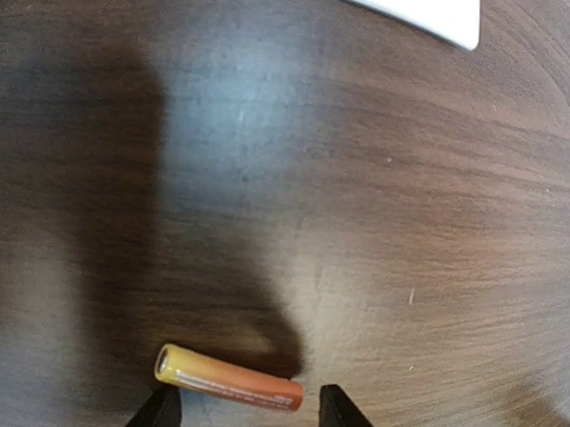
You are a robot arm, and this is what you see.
Q: Can you tell how far the orange battery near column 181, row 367 is from the camera?
a) 13 in b) 6 in c) 3 in
A: c
Q: Is the gripper to the left of the orange battery in the image?
a) Yes b) No
A: b
